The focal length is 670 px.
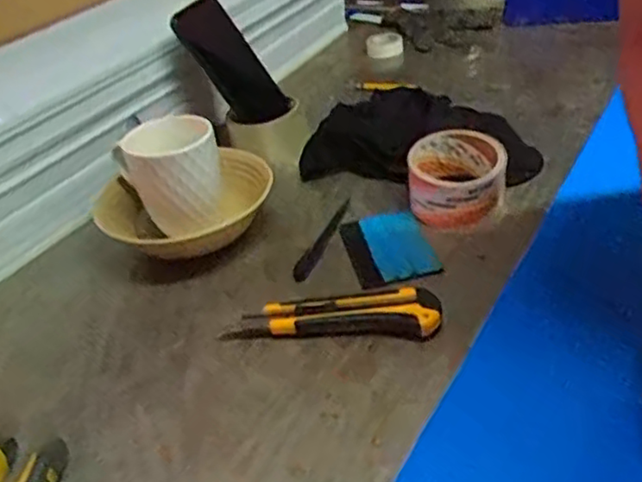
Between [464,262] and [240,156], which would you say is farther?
[240,156]

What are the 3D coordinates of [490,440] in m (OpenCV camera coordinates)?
(0.106, 0.125, 0.419)

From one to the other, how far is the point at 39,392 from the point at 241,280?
7.35 inches

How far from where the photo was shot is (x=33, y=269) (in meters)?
0.653

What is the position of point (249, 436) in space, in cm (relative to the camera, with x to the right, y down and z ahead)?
(-4.7, 13.0, 44.6)

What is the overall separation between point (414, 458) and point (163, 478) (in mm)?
161

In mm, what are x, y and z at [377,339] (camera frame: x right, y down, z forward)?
(43, 74, 506)

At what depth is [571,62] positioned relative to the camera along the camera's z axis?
0.959 meters

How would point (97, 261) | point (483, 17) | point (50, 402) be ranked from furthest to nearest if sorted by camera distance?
1. point (483, 17)
2. point (97, 261)
3. point (50, 402)

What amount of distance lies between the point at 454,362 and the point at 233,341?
0.168 meters

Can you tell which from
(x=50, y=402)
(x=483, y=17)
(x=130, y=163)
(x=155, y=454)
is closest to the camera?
(x=155, y=454)

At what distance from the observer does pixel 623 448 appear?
0.405m

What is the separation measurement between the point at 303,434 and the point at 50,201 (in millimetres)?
386

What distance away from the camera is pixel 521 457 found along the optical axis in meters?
0.412

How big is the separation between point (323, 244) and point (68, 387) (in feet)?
0.813

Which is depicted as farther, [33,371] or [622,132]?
[622,132]

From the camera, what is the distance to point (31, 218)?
25.87 inches

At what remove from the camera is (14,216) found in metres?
0.635

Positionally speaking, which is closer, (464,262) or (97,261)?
(464,262)

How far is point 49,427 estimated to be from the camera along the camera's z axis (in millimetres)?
471

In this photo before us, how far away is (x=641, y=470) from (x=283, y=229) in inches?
14.63

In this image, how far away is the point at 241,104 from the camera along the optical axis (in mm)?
759

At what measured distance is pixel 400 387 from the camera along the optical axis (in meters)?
0.467
